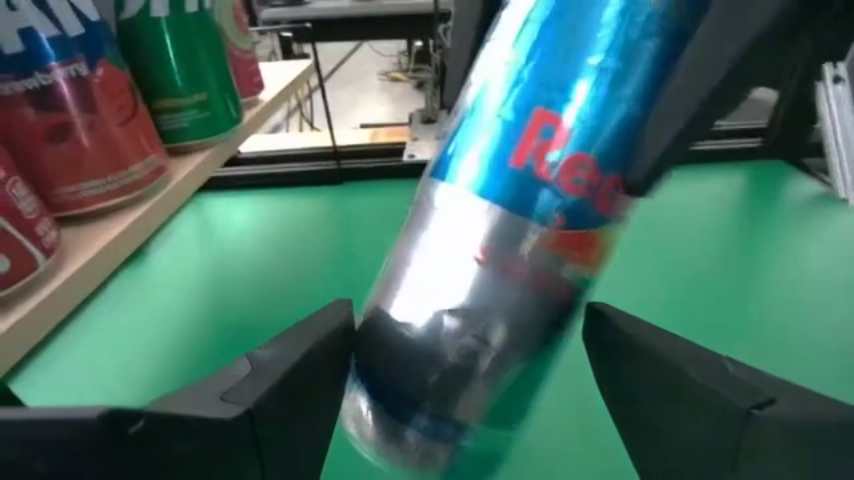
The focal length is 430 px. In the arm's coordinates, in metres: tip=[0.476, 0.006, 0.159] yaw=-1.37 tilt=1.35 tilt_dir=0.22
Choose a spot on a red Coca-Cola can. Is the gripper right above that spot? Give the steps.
Red Coca-Cola can: at (28, 226)
Spot straight below the gripper: (470, 319)
Offset right in the picture: about -0.153 m
Offset up in the picture: about 0.047 m
Picture right, in the arm's axes = (cos(yaw), sin(yaw)) = (cos(-1.37), sin(-1.37)) = (0.199, -0.980)
Picture up, in the arm's axes = (-sin(yaw), cos(yaw)) = (0.980, 0.199)
Move = offset right * picture right + offset up * picture up = -0.153 * (0.199, -0.980) + 0.047 * (0.980, 0.199) = (0.016, 0.159) m
New position = tip + move = (0.476, 0.006) + (0.016, 0.159) = (0.492, 0.165) m
Distance to move = sqrt(0.016^2 + 0.159^2) = 0.160 m
Lined up (within 0.02 m)? 0.160 >= 0.02, so no
